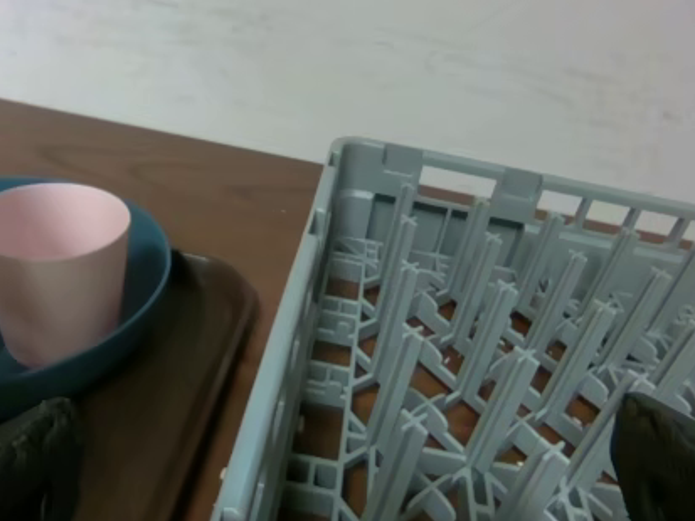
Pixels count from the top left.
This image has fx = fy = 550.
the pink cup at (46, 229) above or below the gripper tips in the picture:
above
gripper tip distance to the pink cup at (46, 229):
265 mm
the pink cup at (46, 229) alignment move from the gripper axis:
left 162 mm, down 47 mm
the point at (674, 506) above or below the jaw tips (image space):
below
